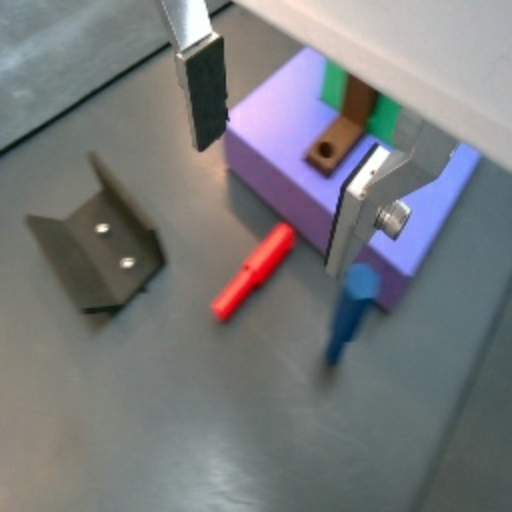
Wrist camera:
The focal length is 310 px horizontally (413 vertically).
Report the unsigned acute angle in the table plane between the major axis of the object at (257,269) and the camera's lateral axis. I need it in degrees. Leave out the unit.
42
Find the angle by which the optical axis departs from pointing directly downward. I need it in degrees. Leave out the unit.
35
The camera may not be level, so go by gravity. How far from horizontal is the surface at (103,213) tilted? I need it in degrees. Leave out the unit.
1
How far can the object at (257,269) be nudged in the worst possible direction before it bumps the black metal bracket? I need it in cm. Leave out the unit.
6.7
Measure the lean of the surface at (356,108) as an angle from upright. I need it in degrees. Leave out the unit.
2
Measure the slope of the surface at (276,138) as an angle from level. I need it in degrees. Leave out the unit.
0
